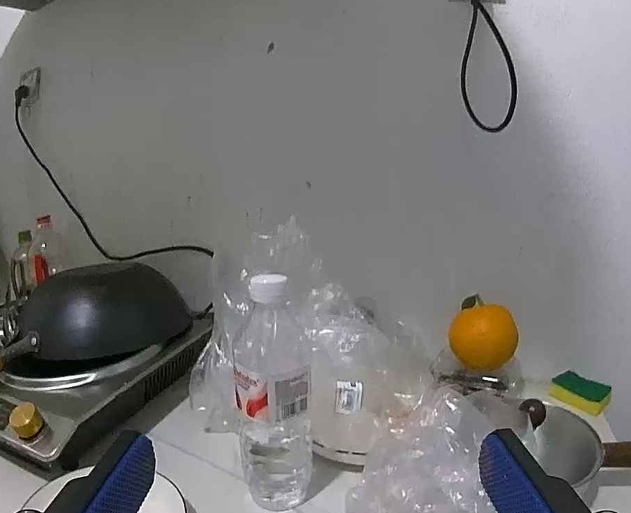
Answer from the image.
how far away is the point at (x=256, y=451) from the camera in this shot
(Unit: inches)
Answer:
14 inches.
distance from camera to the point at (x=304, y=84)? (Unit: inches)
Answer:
25 inches.
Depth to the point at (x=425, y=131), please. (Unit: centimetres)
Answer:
60 centimetres.
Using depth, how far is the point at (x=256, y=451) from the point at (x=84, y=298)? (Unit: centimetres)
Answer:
36 centimetres.
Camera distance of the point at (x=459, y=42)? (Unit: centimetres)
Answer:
56 centimetres.
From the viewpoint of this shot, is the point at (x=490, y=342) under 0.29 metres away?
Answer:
No.
